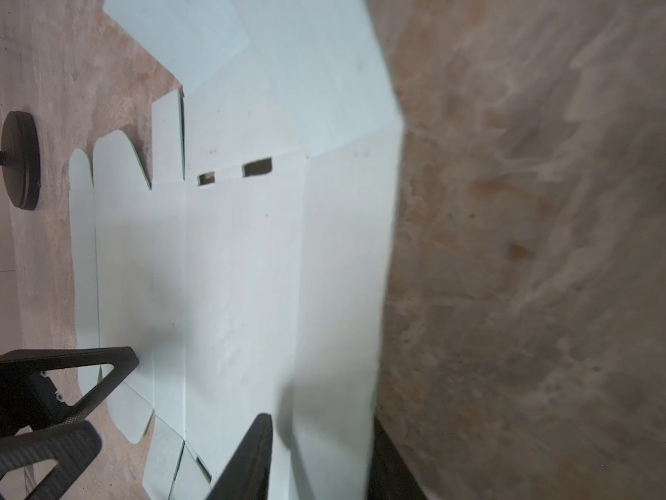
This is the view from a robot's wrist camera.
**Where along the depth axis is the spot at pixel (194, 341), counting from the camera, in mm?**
~140mm

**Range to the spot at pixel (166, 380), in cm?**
~16.5cm

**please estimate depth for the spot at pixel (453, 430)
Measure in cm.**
~8.4cm

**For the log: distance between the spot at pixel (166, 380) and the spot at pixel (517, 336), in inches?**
~7.3in

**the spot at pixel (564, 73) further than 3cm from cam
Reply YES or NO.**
YES

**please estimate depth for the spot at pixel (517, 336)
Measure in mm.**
~76mm

